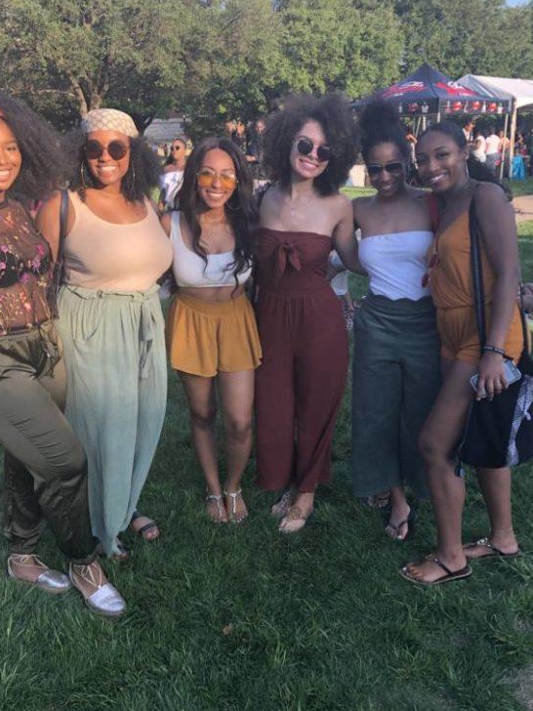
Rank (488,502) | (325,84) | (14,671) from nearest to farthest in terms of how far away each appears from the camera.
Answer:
1. (14,671)
2. (488,502)
3. (325,84)

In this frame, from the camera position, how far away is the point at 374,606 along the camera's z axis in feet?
9.43

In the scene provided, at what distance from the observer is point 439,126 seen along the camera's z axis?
2860mm

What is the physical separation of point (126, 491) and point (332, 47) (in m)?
34.6

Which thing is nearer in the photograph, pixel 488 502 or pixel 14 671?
pixel 14 671

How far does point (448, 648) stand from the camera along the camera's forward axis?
8.68 ft

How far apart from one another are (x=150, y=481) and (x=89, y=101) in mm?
29159

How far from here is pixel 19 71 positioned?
26.8 m

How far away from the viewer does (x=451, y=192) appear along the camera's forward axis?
9.45ft

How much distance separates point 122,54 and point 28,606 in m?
28.0

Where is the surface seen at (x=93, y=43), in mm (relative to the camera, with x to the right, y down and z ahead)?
(-7020, -12632, 26560)

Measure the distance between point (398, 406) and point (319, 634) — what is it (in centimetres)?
118

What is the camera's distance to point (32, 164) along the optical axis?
104 inches

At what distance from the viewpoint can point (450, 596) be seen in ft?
9.63

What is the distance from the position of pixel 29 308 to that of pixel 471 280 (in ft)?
5.82

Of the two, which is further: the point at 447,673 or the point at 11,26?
the point at 11,26

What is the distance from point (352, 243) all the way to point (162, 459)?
193cm

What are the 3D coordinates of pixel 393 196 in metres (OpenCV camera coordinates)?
(0.60, -0.75, 3.14)

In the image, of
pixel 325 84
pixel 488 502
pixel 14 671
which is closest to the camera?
pixel 14 671

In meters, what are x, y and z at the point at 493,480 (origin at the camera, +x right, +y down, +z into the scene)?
(1.05, 0.58, 3.07)

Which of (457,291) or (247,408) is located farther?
(247,408)

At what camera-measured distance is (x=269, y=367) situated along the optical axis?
3383 millimetres

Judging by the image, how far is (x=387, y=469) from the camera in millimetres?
3481
